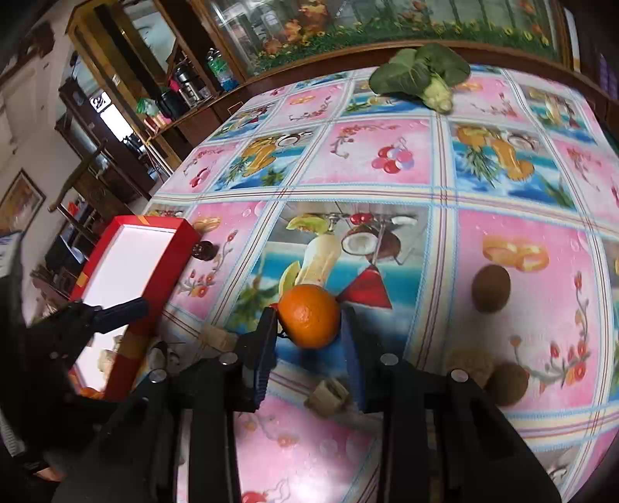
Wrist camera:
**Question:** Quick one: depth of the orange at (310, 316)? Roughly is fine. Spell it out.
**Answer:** eleven centimetres

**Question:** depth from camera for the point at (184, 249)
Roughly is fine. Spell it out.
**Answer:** twenty-two centimetres

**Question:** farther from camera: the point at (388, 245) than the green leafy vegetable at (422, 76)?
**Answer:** no

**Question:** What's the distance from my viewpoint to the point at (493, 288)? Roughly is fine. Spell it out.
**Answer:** nine centimetres

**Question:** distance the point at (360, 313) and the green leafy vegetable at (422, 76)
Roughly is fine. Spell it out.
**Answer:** twenty-eight centimetres

